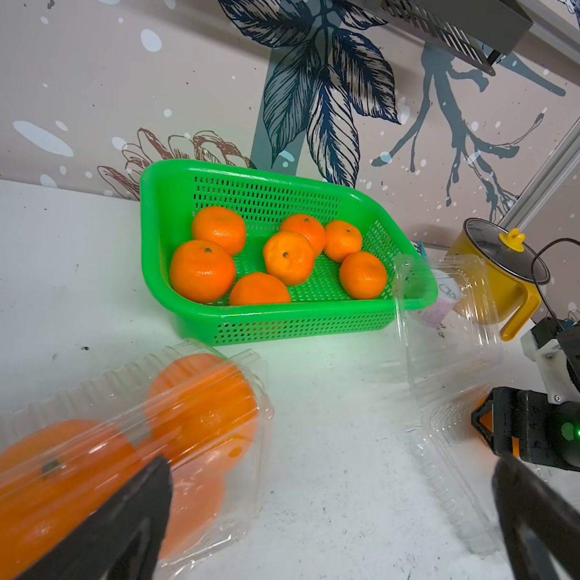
Prompt: so is the orange at pixel (220, 228) left of the tool tip or what
(Y/N)
Response: Y

Prompt: What is the distance that the fingertips are from the green basket at pixel (184, 186)?
Response: 44.9cm

Prompt: Along the approach direction, how far must the gripper still advance to reach the orange at pixel (220, 228)?
Response: 36.5cm

